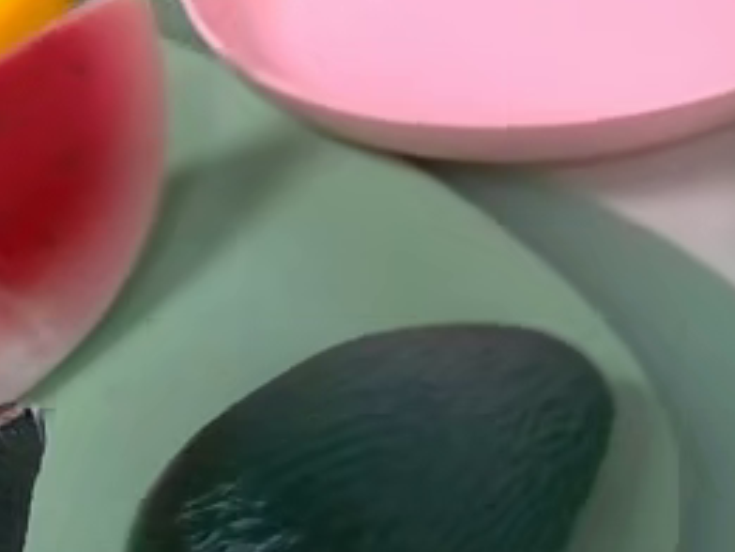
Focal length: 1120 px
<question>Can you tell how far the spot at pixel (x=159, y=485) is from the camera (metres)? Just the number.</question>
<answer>0.174</answer>
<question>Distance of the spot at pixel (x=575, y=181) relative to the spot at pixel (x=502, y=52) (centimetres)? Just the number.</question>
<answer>5.3</answer>
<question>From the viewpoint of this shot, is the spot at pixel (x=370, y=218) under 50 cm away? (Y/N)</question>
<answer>Y</answer>
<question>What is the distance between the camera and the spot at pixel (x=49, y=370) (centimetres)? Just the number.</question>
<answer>24.9</answer>
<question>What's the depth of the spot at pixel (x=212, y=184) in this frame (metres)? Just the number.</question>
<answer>0.282</answer>
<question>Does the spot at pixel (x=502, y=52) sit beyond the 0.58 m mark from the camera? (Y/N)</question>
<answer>N</answer>
